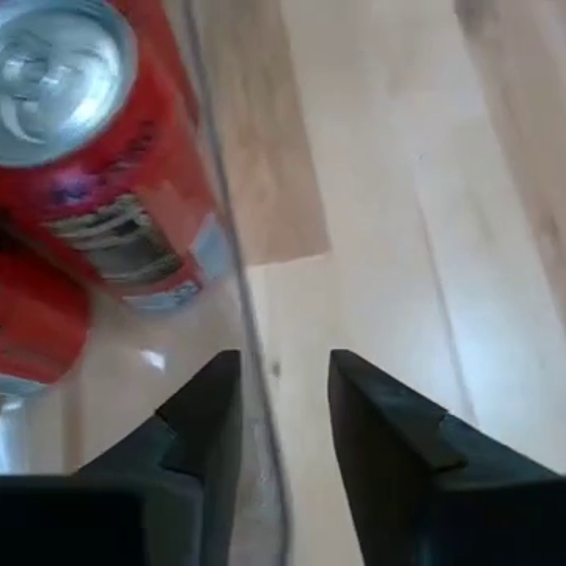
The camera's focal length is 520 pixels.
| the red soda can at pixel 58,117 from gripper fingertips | 3.2 in |
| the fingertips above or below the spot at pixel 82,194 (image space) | below |
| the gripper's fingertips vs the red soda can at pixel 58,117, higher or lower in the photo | lower |
